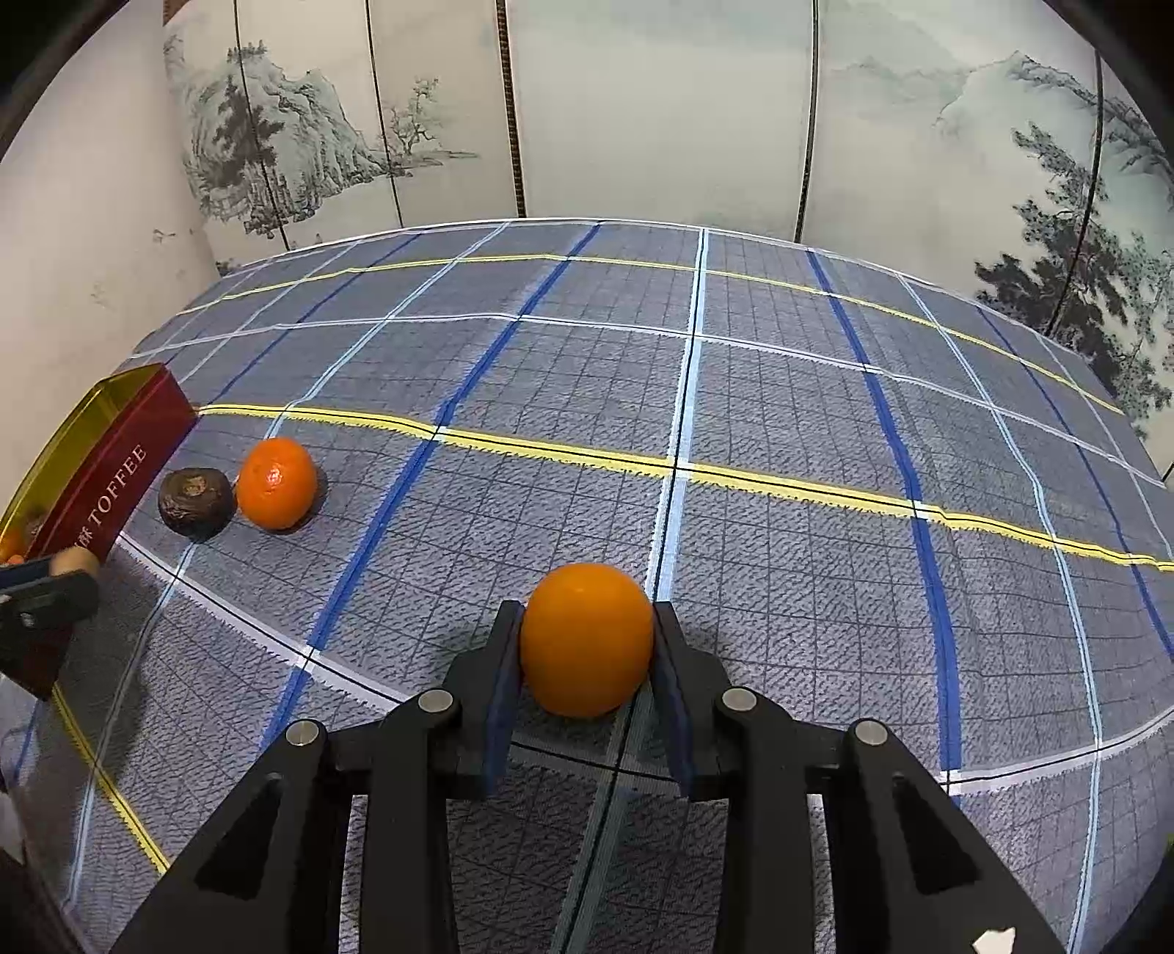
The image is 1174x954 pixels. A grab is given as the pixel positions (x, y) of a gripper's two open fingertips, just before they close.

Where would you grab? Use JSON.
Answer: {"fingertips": [[235, 545], [338, 456]]}

